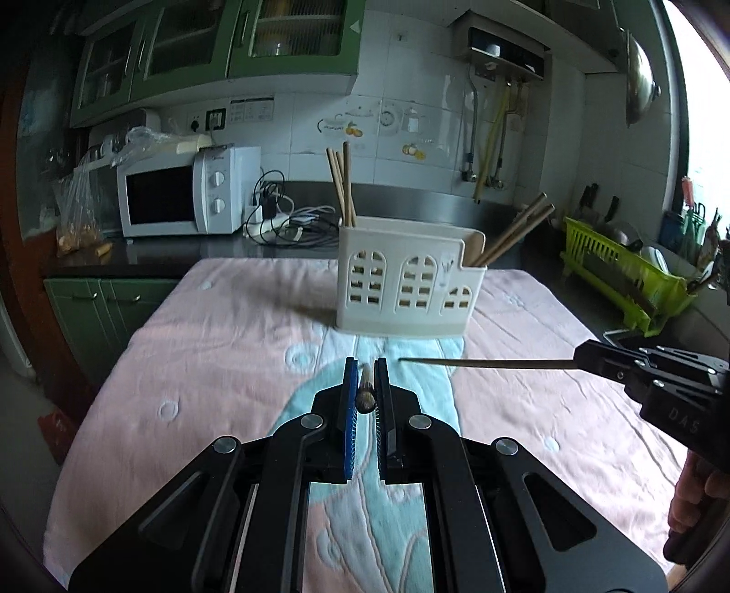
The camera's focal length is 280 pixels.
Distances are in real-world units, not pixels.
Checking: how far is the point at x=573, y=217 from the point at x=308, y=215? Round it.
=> 112 centimetres
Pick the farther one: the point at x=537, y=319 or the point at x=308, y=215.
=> the point at x=308, y=215
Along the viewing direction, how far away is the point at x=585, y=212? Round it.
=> 90 centimetres
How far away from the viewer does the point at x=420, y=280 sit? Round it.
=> 34 centimetres
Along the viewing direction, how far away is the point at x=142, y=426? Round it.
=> 19 centimetres
